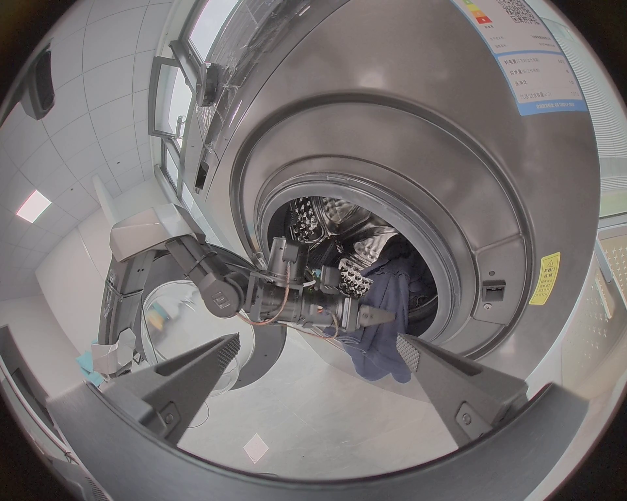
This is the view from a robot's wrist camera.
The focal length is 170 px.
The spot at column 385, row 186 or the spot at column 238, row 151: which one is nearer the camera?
the spot at column 385, row 186
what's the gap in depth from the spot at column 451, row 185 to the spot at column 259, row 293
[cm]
12.0 cm
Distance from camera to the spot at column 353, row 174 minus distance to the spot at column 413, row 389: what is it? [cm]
-18.0 cm
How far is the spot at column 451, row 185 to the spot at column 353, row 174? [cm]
7.7 cm
